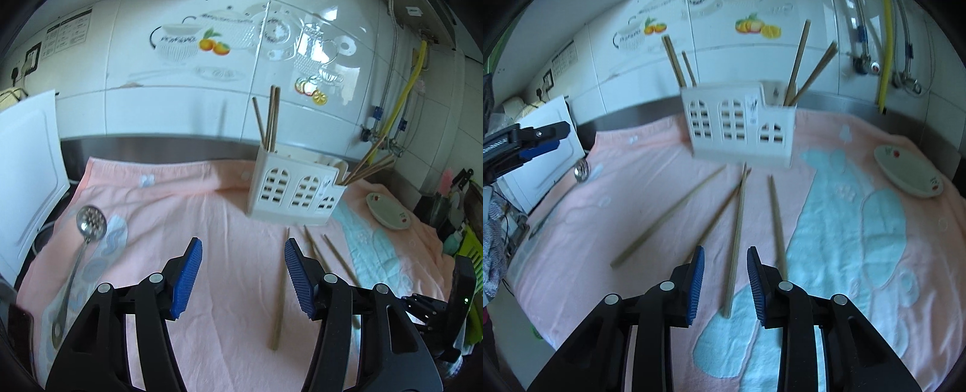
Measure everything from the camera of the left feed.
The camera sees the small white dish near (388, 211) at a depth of 48.5 centimeters.
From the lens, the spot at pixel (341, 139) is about 47.0 centimeters away.
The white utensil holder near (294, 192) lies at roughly 33.8 centimeters from the camera.
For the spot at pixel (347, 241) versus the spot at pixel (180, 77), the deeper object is the spot at pixel (347, 241).
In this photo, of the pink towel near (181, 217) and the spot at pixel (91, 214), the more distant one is the pink towel near (181, 217).
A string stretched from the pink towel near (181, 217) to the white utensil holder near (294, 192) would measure 21.6 centimeters.
